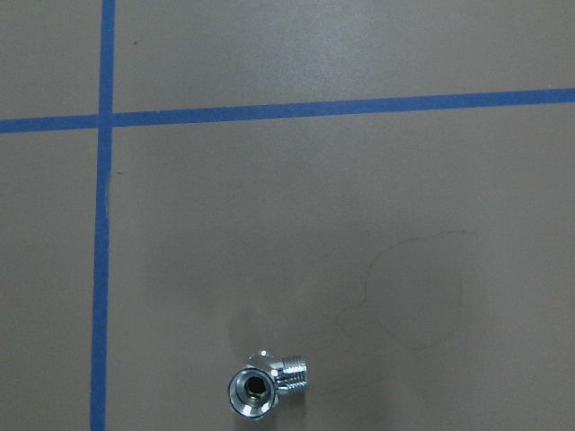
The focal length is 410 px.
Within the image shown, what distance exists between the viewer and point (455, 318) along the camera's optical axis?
0.872 feet

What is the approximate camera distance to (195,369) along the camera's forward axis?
0.873 ft

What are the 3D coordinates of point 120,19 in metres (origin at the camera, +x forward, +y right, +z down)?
(0.304, -0.123, -0.143)

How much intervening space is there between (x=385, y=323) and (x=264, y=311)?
0.08 meters

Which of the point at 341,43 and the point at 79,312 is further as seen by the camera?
the point at 341,43

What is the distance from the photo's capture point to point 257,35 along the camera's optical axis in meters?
0.30

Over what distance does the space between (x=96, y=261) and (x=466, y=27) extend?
304 millimetres

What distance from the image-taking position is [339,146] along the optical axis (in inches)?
11.20

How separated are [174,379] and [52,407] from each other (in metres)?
0.08

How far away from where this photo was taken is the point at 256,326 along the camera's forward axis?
26.9 cm

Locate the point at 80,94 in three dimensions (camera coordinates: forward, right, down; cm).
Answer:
(29.6, -14.8, -8.6)

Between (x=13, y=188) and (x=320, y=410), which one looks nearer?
(x=320, y=410)

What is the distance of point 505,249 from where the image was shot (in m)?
0.27

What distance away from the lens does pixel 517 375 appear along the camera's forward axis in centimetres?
26.0

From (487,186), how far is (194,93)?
0.692ft

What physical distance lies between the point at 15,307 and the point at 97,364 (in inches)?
2.69

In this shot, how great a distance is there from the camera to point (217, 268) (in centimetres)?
27.5

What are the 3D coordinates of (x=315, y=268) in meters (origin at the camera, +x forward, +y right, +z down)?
(0.273, 0.018, 0.036)

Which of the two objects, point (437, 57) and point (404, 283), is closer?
point (404, 283)

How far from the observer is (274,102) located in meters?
0.29

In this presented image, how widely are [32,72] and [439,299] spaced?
0.33 metres
